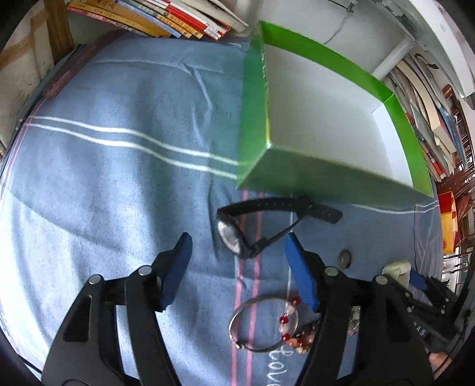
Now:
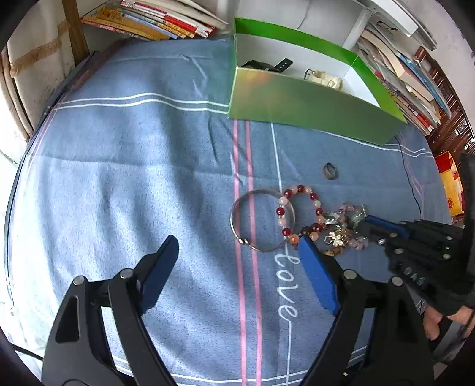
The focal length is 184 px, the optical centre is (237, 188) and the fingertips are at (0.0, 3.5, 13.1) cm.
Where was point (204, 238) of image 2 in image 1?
[200, 345]
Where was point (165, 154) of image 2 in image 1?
[149, 249]
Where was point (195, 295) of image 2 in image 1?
[190, 381]
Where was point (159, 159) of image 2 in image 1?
[142, 252]
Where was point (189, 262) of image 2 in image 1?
[184, 359]
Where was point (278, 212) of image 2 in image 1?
[282, 321]
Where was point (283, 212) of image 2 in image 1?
[286, 320]
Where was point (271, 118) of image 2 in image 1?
[290, 190]
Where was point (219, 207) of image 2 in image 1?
[217, 313]
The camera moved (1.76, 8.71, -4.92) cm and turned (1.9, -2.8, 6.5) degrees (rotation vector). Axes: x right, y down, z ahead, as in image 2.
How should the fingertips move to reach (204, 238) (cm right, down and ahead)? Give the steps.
Match in image 1: (200, 345)
Lens distortion: too large to triangulate
Estimated depth: about 15.3 cm
Right of the camera: about -2.8 cm
Down from the camera: about 4.3 cm
From the fingertips = (right, down, depth) - fingertips = (-2.8, 4.3, 15.3) - (0.0, 3.5, 13.1) = (-2.8, 0.8, 2.2) cm
If I closed now, would that point be between the fingertips? no
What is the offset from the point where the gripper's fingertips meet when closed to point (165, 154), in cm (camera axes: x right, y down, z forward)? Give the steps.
Match in image 1: (149, 249)
Lens distortion: significant, but it mostly cancels in the depth
With the camera's turn undone = (149, 249) rotated by (-1.9, 2.8, -6.5) degrees = (166, 264)
Disparity in y = 264 - 154 = 110 px
Pixels from centre = 264 - 188 = 76 px
Depth = (focal length * move down - pixels from centre * move ahead) / disparity = (184 * 8.71 - 76 * (-4.92)) / 110 = (1602.64 - (-373.92)) / 110 = 1976.56 / 110 = 18.0 cm
Right of the camera: about -7.5 cm
Down from the camera: about -3.6 cm
From the fingertips = (right, down, depth) - fingertips = (-7.5, -3.6, 18.0) - (0.0, 3.5, 13.1) = (-7.5, -7.1, 4.9) cm
If I closed now, would that point be between the fingertips? no
